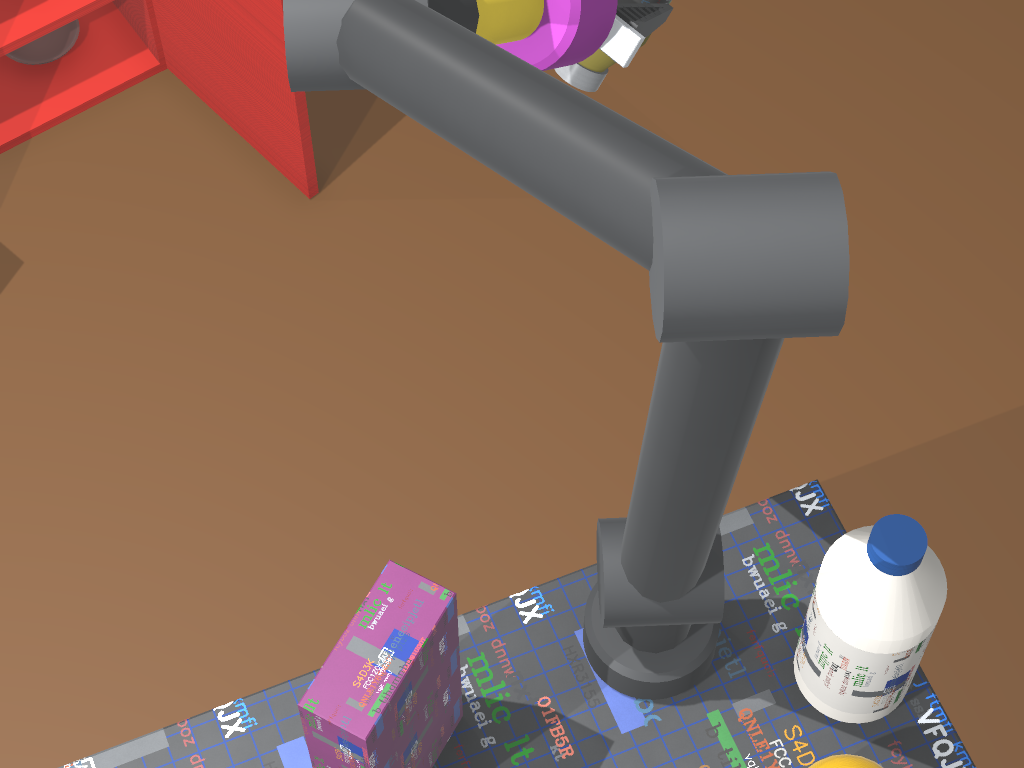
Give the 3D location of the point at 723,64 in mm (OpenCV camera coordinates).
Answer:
(257, -388, 2538)

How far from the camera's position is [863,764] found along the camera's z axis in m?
1.161

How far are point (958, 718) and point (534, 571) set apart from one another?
45.8 centimetres

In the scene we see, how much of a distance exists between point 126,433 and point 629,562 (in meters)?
1.260

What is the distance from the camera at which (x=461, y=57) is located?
889mm

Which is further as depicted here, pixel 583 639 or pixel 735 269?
pixel 583 639

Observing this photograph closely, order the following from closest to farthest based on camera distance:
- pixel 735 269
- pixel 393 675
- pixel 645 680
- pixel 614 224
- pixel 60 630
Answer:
1. pixel 735 269
2. pixel 614 224
3. pixel 393 675
4. pixel 645 680
5. pixel 60 630

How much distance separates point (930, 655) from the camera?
84.63 inches

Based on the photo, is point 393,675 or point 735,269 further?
point 393,675

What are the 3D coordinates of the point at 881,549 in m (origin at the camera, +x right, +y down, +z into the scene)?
(0.193, 0.087, 1.095)

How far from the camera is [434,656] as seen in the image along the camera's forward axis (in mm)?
1100

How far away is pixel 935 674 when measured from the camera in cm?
213.9

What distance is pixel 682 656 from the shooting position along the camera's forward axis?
47.85 inches

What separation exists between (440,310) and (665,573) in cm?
129.0

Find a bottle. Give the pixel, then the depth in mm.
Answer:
(869,620), 1122 mm

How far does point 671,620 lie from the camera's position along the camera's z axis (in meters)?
1.159

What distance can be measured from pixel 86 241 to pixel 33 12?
0.868 ft

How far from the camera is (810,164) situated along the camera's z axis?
2.463 m
